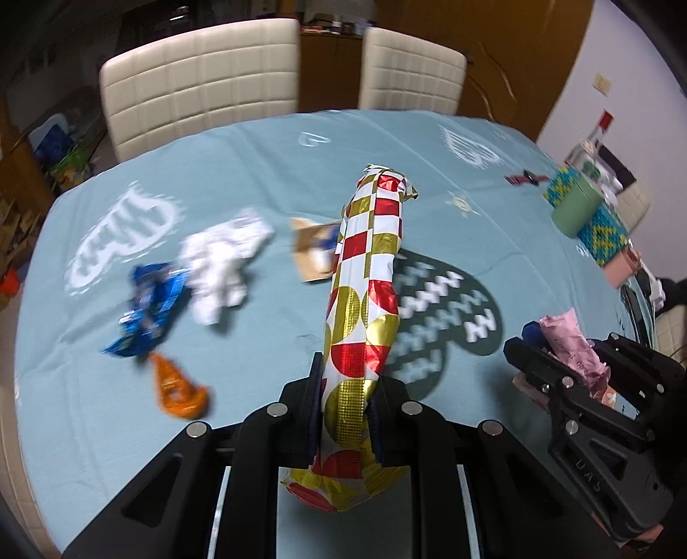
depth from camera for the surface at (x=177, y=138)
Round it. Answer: ~37 centimetres.
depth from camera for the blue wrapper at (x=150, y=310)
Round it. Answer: ~15 centimetres.
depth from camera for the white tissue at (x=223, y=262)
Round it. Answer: ~17 centimetres.
